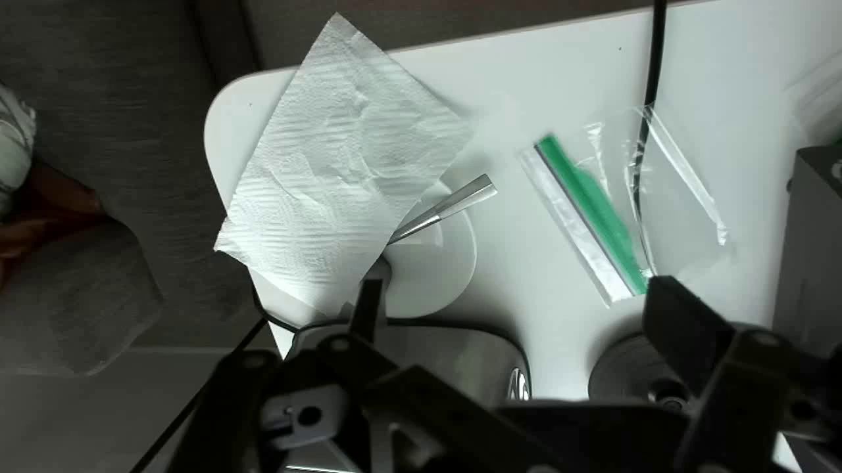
Tell me the width of the paper towel in the real world.
Around 15.9 centimeters
Estimate the true distance between the paper towel seen at [341, 164] and the metal handle seen at [454, 207].
Around 10.9 centimeters
